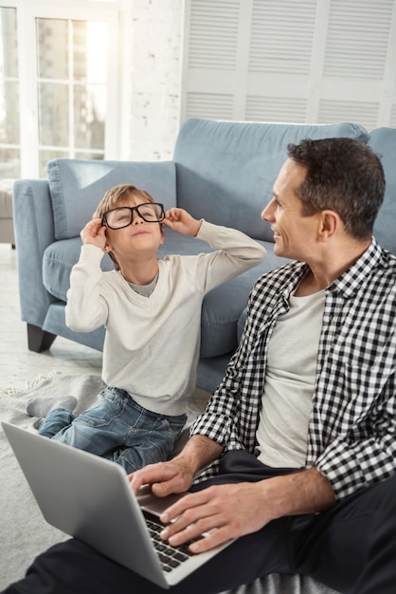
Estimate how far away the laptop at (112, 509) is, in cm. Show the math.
Edges: (1, 423), (224, 549)
Actual span ≈ 37.2 cm
Span in pixels = √((224 − 1)² + (549 − 423)²) = 256 px
Focal length ≈ 600 px
Distance = focal length × actual span ÷ span in pixels = 600 × 37.2 ÷ 256 = 87.2 cm
